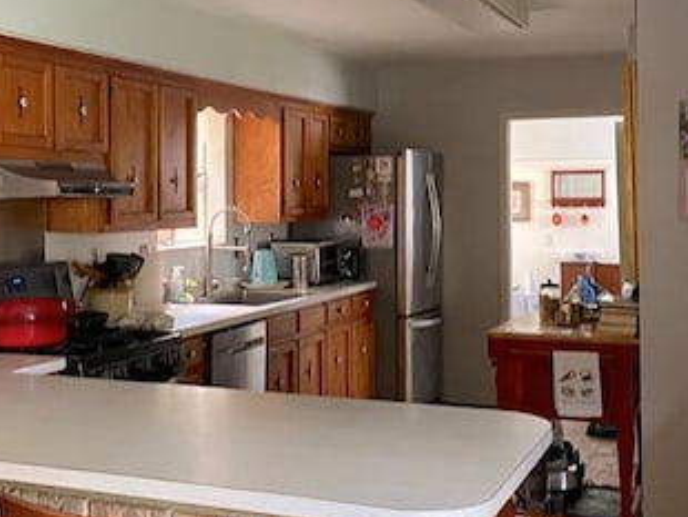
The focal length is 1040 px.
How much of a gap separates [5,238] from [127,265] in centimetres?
62

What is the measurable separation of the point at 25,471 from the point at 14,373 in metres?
1.21

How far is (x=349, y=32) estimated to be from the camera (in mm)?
5704

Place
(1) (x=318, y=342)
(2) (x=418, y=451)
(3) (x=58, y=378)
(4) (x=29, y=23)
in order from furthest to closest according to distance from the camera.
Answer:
1. (1) (x=318, y=342)
2. (4) (x=29, y=23)
3. (3) (x=58, y=378)
4. (2) (x=418, y=451)

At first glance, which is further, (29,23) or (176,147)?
(176,147)

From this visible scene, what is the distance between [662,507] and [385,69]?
13.3 feet

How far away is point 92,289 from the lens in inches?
176

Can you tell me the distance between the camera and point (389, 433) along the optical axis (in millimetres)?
2298

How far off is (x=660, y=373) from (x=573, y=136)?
5218 mm

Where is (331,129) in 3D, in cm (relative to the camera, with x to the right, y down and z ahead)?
(-8, -83, 669)

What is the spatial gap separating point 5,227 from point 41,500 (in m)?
2.22

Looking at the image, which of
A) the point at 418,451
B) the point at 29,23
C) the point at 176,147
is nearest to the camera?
the point at 418,451

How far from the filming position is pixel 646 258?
406 cm

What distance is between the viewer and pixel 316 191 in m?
6.47

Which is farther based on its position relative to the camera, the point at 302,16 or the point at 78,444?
the point at 302,16

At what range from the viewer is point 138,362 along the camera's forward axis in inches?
158

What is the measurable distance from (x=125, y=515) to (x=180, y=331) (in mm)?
2341

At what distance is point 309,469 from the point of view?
1.98 meters

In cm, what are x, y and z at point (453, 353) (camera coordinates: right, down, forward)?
(74, 65, 730)

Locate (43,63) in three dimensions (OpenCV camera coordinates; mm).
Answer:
(-1140, -740, 3832)

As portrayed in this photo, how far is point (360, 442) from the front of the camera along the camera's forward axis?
7.24ft

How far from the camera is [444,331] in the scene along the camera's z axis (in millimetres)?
7318
